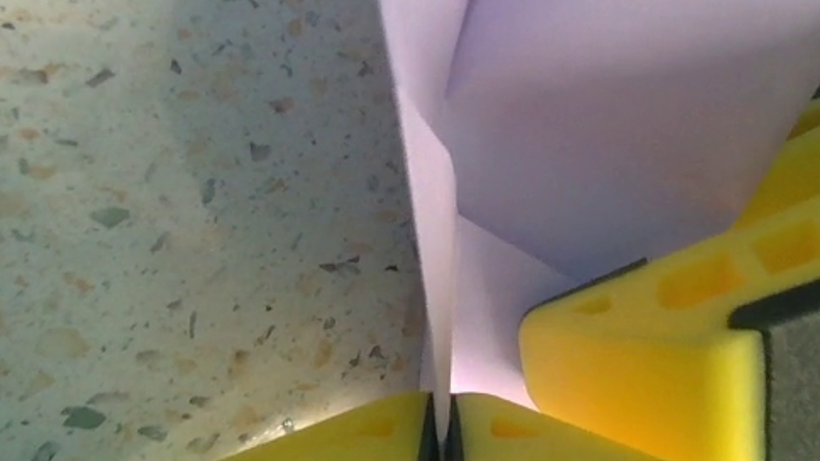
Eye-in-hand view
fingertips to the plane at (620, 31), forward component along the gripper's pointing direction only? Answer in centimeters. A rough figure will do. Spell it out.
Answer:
four centimetres
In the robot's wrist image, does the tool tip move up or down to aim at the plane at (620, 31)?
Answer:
up
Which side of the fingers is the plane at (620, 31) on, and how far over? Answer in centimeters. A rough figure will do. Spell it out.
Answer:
three centimetres right
